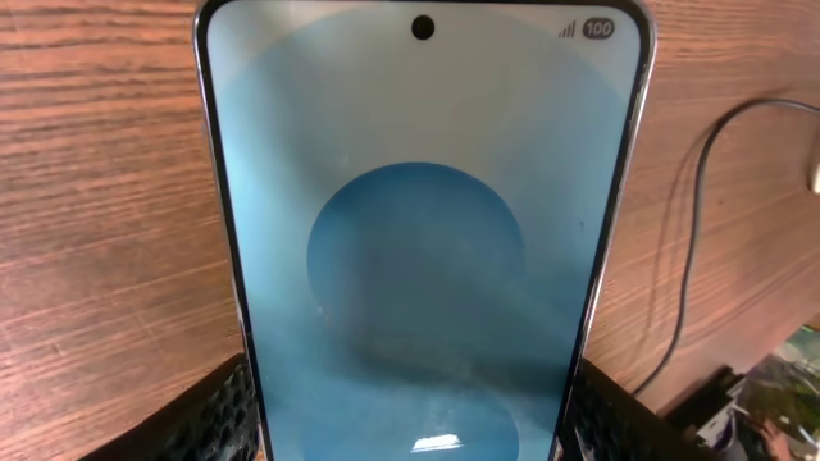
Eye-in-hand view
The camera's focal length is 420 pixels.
Tell me the gap between the fingertips and the phone seen at (423, 122). Tell me briefly. Roughly 57 mm.
